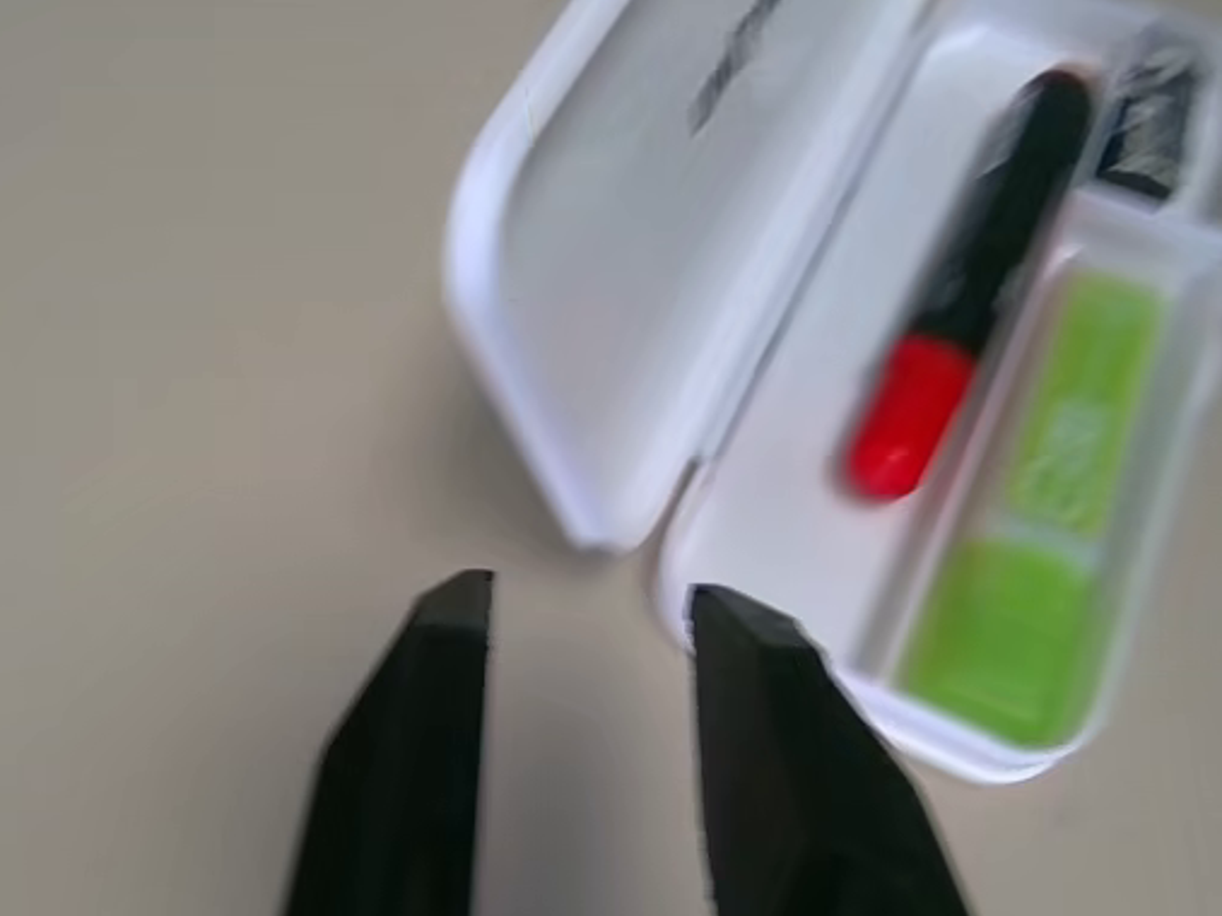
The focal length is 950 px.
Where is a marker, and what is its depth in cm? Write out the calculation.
Pixel: (1044, 131)
Endpoints: (936, 268), (1008, 303)
Size in the image = √((1008 - 936)² + (303 - 268)²) = 80 px
Actual size ≈ 1.7 cm
Depth = focal length × actual size / size in the image = 950 × 1.7 / 80 = 20.2 cm
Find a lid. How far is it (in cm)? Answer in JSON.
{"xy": [654, 184], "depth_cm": 16.9}
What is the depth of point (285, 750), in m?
0.190
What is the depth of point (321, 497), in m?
0.211
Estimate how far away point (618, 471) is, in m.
0.183
